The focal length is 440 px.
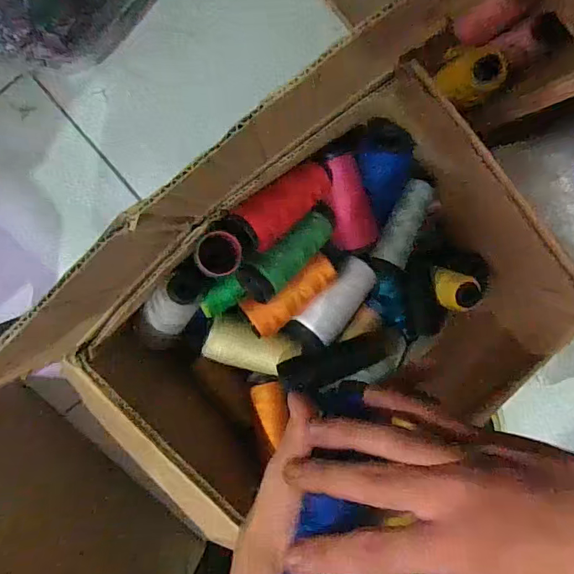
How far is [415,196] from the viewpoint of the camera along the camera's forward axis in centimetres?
47.0

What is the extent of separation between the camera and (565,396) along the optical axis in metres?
0.687

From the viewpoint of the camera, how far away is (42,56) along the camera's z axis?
50.7cm

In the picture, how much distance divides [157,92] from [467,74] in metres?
0.406

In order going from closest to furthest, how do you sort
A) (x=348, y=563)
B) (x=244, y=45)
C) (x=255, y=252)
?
(x=348, y=563)
(x=255, y=252)
(x=244, y=45)

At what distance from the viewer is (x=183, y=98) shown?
0.611 m

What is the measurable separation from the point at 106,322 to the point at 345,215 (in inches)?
10.09

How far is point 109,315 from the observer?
370mm

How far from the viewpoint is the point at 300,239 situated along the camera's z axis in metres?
0.435

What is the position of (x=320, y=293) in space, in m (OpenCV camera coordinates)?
(0.036, 0.006, 0.472)

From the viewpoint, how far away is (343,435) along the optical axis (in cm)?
23.2

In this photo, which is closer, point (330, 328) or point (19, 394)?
point (330, 328)

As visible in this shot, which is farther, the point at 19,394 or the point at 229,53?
the point at 229,53

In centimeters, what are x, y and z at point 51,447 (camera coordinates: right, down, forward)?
(-28.6, 19.4, 54.9)

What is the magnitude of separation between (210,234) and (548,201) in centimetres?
31.8

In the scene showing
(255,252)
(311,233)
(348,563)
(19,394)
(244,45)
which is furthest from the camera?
(244,45)

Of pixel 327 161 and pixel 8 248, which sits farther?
pixel 8 248

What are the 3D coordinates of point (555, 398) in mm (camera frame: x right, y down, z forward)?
(415, 171, 690)

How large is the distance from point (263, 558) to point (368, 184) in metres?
0.346

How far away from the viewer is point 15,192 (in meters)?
0.677

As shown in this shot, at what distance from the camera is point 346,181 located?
45.3 centimetres

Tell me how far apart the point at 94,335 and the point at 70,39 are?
372mm

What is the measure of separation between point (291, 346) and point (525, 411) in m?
0.432
